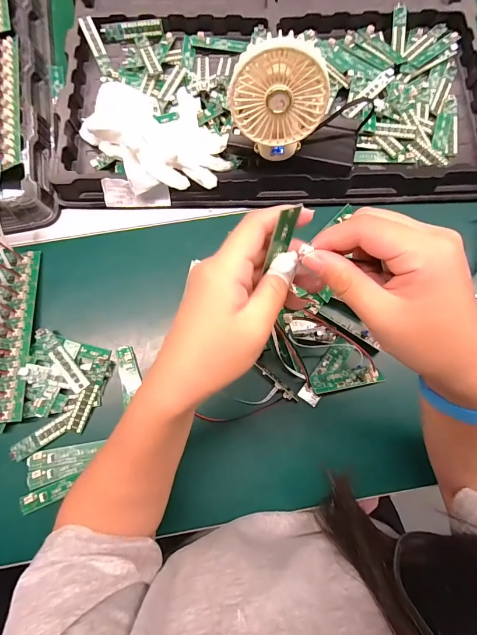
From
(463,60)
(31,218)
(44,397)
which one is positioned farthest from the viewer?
(463,60)

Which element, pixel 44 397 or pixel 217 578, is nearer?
pixel 217 578

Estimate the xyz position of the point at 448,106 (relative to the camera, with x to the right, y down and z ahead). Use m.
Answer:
(0.278, -0.279, 0.436)

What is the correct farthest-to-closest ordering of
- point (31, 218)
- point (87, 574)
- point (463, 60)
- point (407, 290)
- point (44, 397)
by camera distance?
point (463, 60)
point (31, 218)
point (44, 397)
point (87, 574)
point (407, 290)

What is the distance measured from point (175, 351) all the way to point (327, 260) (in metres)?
0.101

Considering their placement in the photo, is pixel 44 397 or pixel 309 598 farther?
pixel 44 397

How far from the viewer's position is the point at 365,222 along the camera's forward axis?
17.0 centimetres

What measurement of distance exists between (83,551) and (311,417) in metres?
0.254

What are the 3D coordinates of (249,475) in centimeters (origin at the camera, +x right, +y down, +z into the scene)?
(1.3, 17.6, 36.8)

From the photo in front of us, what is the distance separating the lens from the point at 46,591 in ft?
0.699

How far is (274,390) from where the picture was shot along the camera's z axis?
35.6cm

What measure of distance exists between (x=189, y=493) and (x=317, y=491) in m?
0.139

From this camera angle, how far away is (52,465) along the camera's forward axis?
345 millimetres

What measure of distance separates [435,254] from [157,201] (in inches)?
13.28

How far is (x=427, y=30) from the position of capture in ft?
1.516

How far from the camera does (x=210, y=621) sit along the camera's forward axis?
211mm

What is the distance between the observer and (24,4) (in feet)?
1.487

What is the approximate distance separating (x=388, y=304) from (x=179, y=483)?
0.284 m

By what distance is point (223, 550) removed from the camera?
10.19 inches

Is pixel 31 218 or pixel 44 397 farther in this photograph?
pixel 31 218

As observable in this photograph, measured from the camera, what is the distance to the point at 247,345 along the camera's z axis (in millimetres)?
187

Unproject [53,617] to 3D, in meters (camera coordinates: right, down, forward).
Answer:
(-0.109, 0.177, 0.194)

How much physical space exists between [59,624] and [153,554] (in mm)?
82
